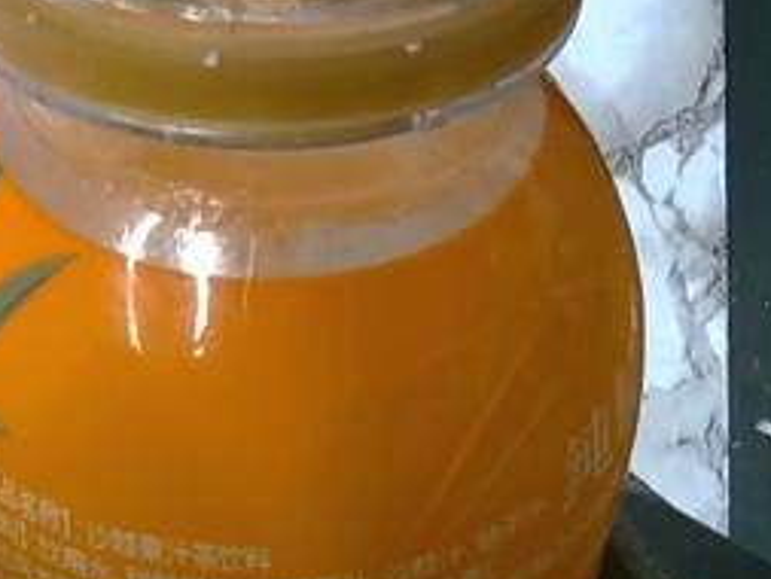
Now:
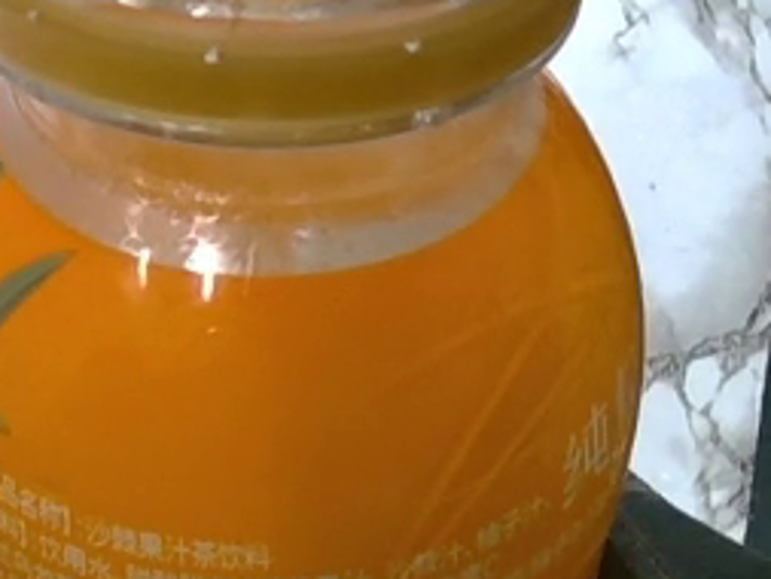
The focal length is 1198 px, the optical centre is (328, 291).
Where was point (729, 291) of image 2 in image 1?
[675, 65]
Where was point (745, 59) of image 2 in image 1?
out of view
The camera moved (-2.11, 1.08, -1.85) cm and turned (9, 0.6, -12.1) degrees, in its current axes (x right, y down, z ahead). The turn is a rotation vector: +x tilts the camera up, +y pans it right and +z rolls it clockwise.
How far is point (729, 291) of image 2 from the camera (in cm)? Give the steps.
Match in image 1: (675, 65)
Lens distortion: small
Without the rotation = (675, 65) rotated by (-9, -0.6, 12.1) degrees = (677, 330)
Disparity in x = 677 - 729 = -52 px
Pixels from centre = 677 - 328 = 349 px
Depth = (focal length · move right - pixels from centre · move ahead) / disparity = (1198 · (-2.11) - 349 · (-1.85)) / (-52) = (-2527.78 - (-645.65)) / (-52) = -1882.13 / (-52) = 36.2 cm
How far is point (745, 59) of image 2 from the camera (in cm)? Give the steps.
Match in image 1: out of view, so can't triangulate
Depth by eye ≈ 40.6 cm
